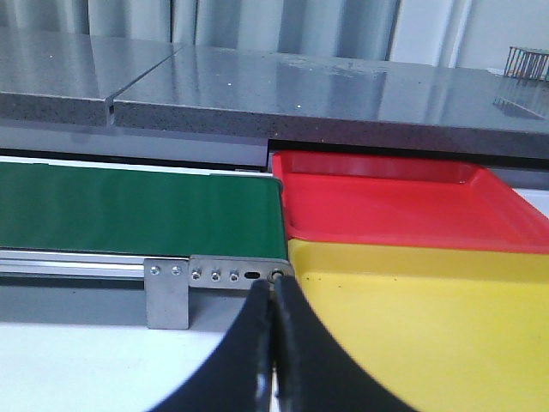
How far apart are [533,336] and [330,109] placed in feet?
1.304

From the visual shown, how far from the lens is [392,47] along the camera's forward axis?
117.9 centimetres

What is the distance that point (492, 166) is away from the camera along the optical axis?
2.148 ft

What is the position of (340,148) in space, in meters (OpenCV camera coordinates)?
(0.104, -0.072, 0.644)

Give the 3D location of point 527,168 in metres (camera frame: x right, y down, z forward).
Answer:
(0.394, -0.042, 0.656)

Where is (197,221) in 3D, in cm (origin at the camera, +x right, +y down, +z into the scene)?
(-6.5, 2.2, 36.8)

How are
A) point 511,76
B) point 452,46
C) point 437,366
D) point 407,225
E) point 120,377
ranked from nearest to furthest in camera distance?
point 120,377
point 437,366
point 407,225
point 511,76
point 452,46

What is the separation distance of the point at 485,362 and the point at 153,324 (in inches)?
10.50

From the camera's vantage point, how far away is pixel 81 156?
633mm

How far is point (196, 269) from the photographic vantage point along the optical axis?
32.1 centimetres

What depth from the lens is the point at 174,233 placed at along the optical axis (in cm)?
34.8

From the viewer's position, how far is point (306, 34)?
1198 mm

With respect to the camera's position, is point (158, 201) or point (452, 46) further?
point (452, 46)

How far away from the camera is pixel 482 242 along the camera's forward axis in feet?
1.442

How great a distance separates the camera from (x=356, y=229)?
0.509 meters

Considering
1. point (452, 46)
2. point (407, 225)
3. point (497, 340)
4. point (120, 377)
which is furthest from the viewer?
point (452, 46)

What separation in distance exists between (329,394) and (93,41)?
3.704 ft

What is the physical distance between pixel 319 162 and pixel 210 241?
0.333m

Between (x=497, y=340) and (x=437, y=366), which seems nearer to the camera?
(x=437, y=366)

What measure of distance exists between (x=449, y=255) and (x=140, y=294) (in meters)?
0.302

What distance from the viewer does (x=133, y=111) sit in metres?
0.589

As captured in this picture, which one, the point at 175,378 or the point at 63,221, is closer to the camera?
the point at 175,378

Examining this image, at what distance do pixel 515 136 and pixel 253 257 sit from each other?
1.582 feet
